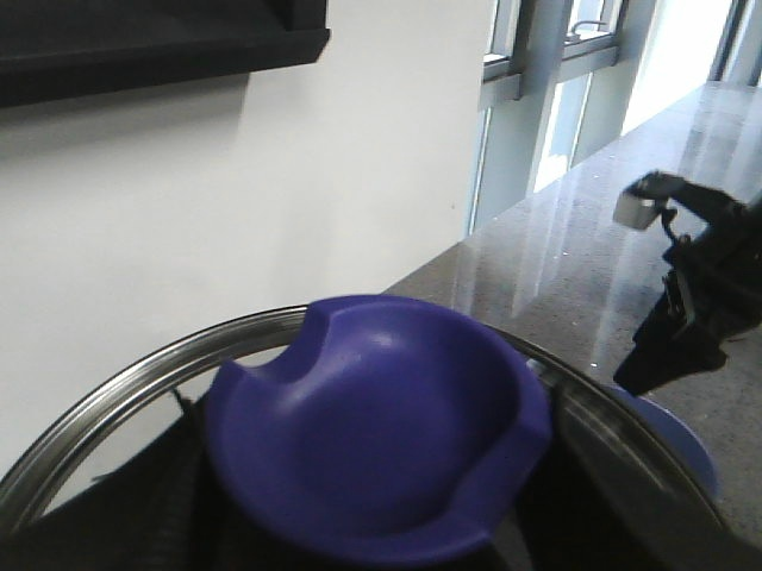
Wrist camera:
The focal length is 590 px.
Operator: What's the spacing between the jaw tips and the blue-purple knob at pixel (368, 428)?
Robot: 10 mm away.
